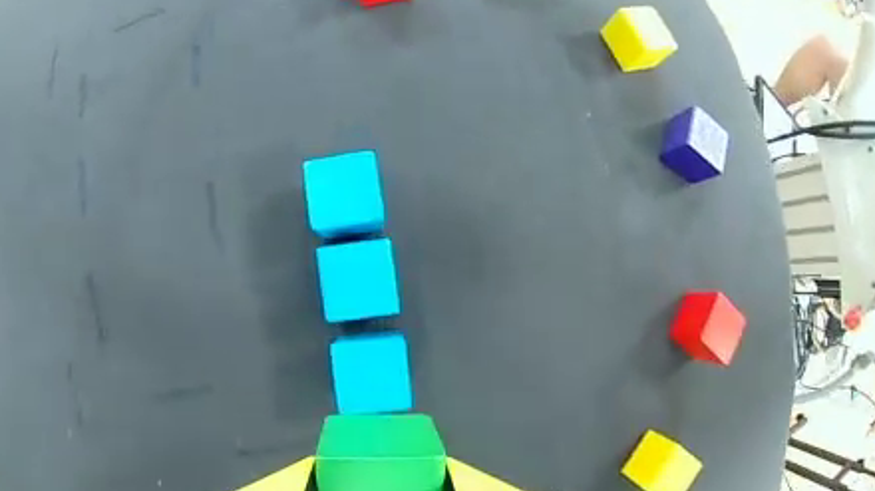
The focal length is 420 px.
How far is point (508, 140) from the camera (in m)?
0.20
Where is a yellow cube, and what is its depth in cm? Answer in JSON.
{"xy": [663, 466], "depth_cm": 17.2}
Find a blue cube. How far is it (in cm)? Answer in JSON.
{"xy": [356, 271], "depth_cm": 16.7}
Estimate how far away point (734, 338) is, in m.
0.17
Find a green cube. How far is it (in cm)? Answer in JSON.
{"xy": [380, 464], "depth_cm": 9.3}
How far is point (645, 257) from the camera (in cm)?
19.6
